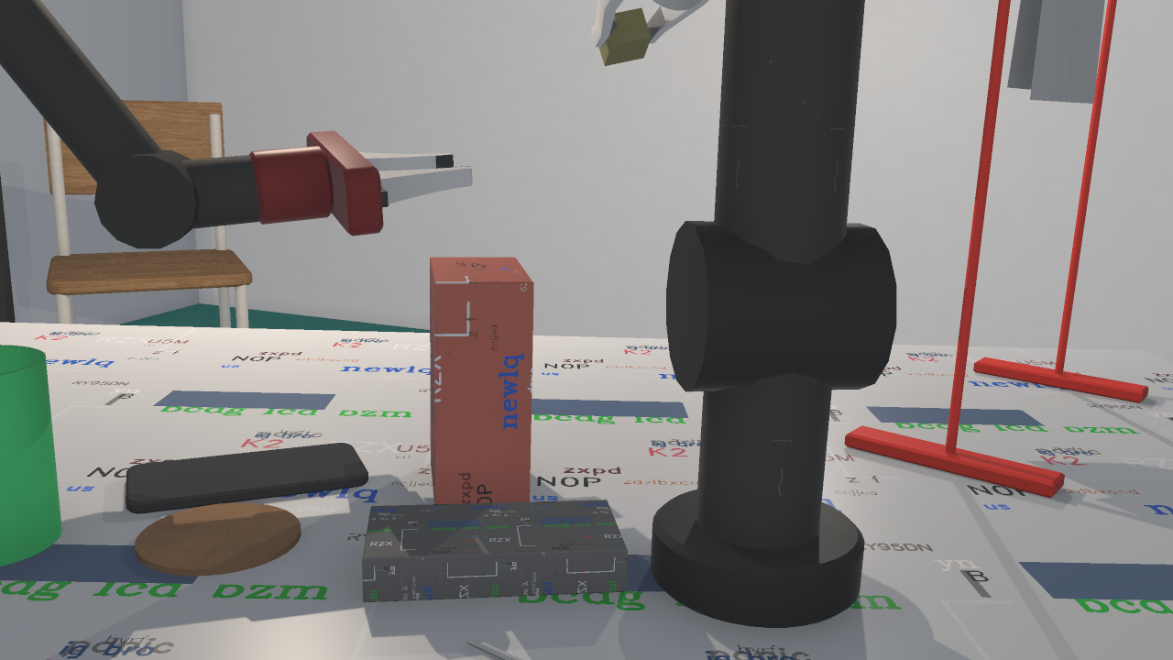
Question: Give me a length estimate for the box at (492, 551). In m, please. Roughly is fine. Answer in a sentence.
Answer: Physically, the box at (492, 551) is about 0.14 meters in length.

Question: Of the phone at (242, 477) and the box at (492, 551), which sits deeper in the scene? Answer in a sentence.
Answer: For the phone at (242, 477) versus the box at (492, 551), the deeper object is the phone.

